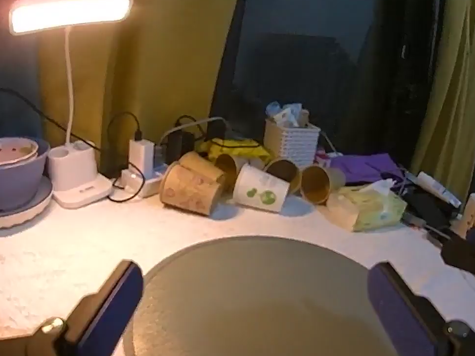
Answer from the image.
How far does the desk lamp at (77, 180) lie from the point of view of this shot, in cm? The depth is 44.2 cm.
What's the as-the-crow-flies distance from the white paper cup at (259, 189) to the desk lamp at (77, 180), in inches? That's roughly 12.2 in.
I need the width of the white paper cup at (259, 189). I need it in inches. I'd say 2.4 in.
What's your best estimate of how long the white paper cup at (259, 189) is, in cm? That's around 8.4 cm.
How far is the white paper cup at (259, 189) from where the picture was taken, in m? 0.490 m, roughly.
